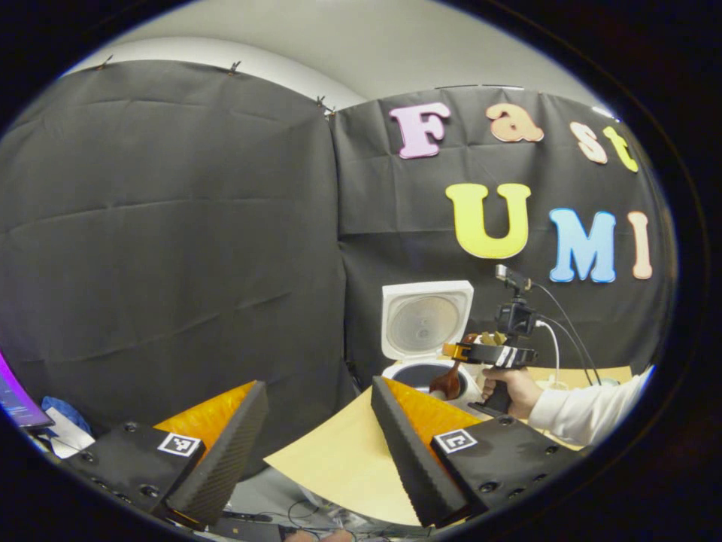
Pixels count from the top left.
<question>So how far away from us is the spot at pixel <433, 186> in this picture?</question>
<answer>95.3 centimetres</answer>
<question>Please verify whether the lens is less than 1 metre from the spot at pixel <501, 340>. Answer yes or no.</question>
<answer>Yes</answer>
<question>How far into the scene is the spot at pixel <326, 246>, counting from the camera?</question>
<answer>107.3 centimetres</answer>
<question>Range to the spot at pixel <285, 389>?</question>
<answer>85.0 centimetres</answer>
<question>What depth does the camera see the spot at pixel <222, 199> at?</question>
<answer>64.8 centimetres</answer>
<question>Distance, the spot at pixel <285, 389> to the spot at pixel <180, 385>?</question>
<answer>45.3 centimetres</answer>
